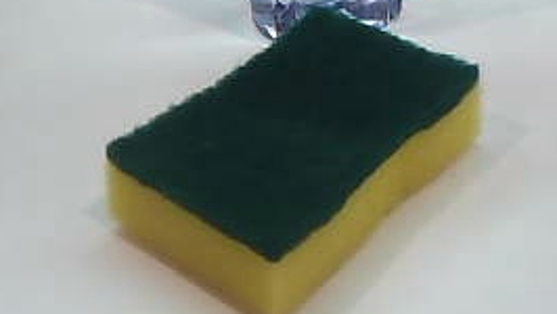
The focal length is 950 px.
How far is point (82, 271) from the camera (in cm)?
28.5
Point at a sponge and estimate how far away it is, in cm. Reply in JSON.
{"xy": [294, 153], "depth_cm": 28.2}
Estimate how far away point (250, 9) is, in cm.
38.9
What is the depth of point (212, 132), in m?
0.291
